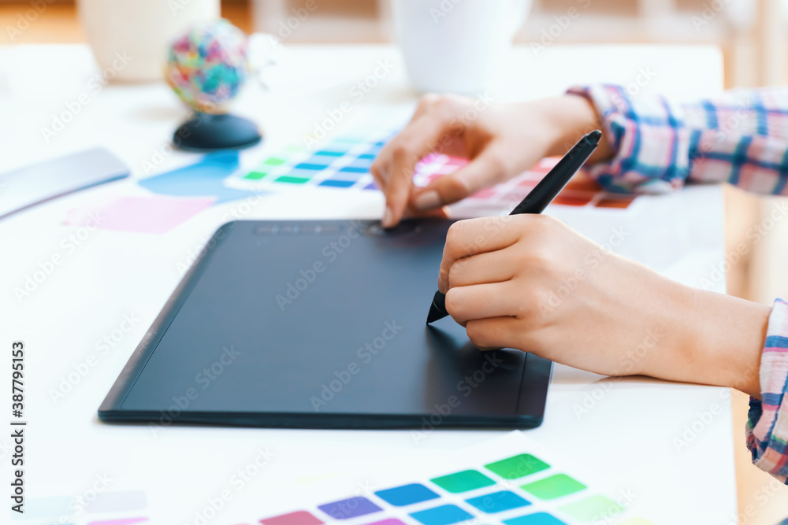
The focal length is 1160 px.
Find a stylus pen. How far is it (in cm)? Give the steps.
Location: (539, 197)
Endpoints: (427, 323), (599, 131)
Size in the image = sqrt((599 - 427)^2 + (323 - 131)^2) = 258 px
Real size ≈ 13.1 cm
Distance from the camera = focal length * real size / size in the image = 1160 * 13.1 / 258 = 58.9 cm
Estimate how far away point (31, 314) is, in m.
0.64
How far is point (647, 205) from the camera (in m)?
0.74
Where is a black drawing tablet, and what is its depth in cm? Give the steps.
Location: (322, 339)
Endpoints: (149, 330), (549, 361)
Size in the image = sqrt((549 - 149)^2 + (361 - 330)^2) = 401 px
Real size ≈ 20.6 cm
Distance from the camera = focal length * real size / size in the image = 1160 * 20.6 / 401 = 59.6 cm
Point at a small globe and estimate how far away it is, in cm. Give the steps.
Location: (208, 66)
Endpoints: (192, 108), (225, 20)
Size in the image = sqrt((225 - 192)^2 + (108 - 20)^2) = 94 px
Real size ≈ 6.8 cm
Distance from the camera = focal length * real size / size in the image = 1160 * 6.8 / 94 = 83.9 cm
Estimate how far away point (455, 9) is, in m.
0.88
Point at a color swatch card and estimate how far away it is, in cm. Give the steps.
Location: (365, 151)
Endpoints: (242, 173), (633, 198)
Size in the image = sqrt((633 - 242)^2 + (198 - 173)^2) = 392 px
Real size ≈ 26.9 cm
Distance from the camera = focal length * real size / size in the image = 1160 * 26.9 / 392 = 79.6 cm
